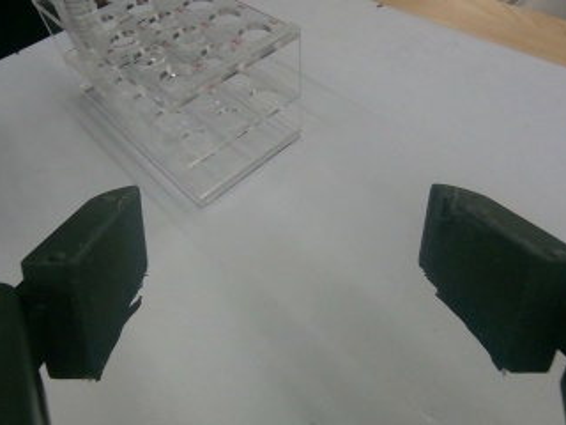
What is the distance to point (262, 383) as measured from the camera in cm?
16.0

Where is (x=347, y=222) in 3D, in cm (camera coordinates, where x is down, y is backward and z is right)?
(0.5, -20.7, 3.4)

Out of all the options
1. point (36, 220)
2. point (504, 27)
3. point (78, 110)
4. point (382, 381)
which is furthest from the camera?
point (504, 27)

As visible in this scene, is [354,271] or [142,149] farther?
[142,149]

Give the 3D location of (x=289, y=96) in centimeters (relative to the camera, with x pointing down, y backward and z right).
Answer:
(-7.9, -26.3, 0.4)

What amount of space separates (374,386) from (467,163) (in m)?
0.139

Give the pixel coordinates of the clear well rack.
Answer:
(186, 84)

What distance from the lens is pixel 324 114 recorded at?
25.6 centimetres

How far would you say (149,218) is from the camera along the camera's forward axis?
211mm

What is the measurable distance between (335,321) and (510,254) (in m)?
0.110

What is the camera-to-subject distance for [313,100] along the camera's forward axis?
26.5cm

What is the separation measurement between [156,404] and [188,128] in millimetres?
140

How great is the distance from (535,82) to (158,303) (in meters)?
0.276

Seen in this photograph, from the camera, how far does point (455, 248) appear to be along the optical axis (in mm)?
89

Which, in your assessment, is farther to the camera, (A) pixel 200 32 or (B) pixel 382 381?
(A) pixel 200 32

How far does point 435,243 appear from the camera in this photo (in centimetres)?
9.4

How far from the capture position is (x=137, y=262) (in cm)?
8.9

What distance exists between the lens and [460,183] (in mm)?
219
